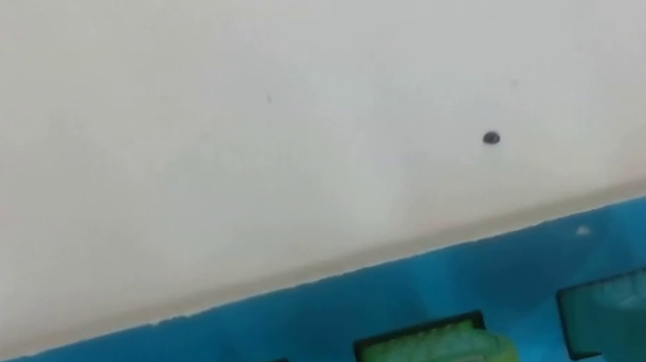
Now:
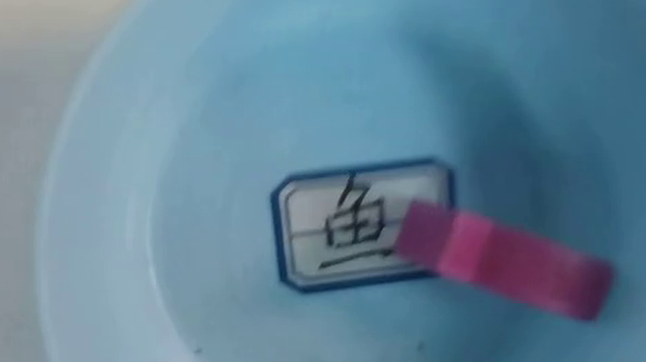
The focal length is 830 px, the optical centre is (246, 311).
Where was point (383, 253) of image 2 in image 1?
out of view
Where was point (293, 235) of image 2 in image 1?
out of view
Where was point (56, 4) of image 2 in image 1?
out of view
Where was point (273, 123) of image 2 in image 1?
out of view
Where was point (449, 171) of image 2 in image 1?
out of view
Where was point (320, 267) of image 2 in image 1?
out of view
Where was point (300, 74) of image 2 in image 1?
out of view
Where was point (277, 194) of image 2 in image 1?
out of view
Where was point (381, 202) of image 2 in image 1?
out of view
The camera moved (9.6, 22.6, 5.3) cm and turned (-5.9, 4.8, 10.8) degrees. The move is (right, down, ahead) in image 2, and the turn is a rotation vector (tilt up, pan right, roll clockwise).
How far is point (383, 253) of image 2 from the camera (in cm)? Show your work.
Same point in image 1: out of view, so can't triangulate
Depth by eye ~ 17.6 cm
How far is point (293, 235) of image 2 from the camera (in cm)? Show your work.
Same point in image 1: out of view, so can't triangulate
Depth by eye ~ 17.4 cm
